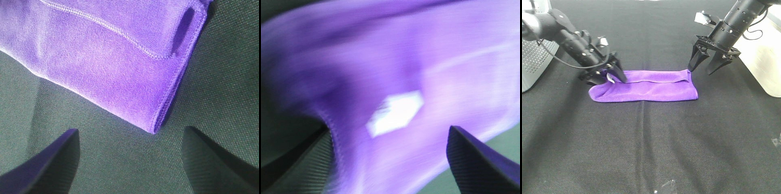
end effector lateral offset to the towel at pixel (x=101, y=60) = Left by 2.8 centimetres
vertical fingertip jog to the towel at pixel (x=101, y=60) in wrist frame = Up by 2.4 centimetres
